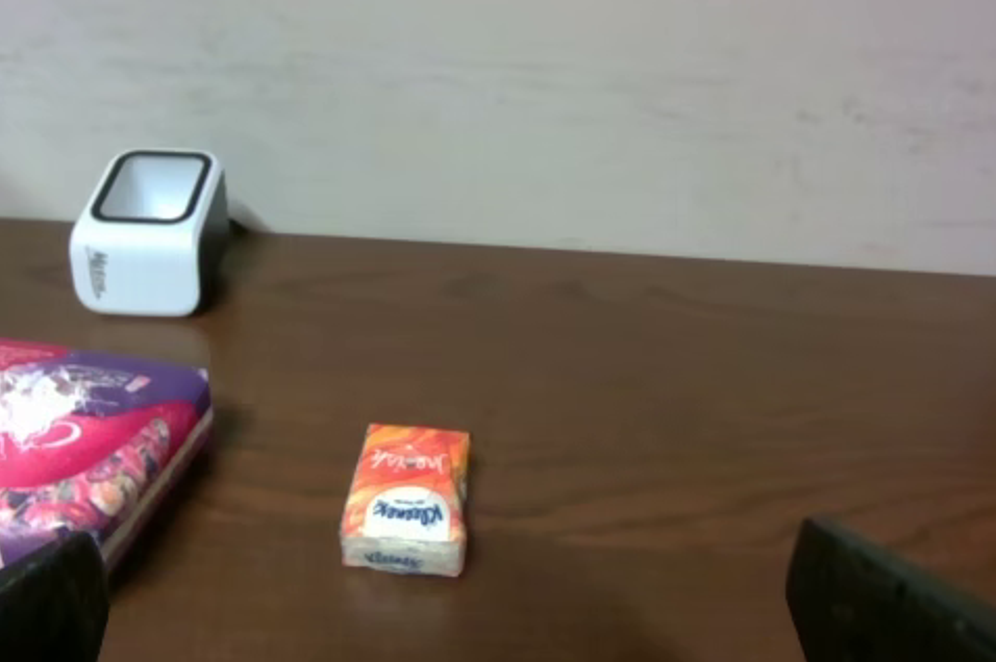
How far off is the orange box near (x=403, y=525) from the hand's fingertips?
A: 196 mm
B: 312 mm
A
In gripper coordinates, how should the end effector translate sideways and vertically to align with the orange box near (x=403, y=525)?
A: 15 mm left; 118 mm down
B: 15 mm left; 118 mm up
A
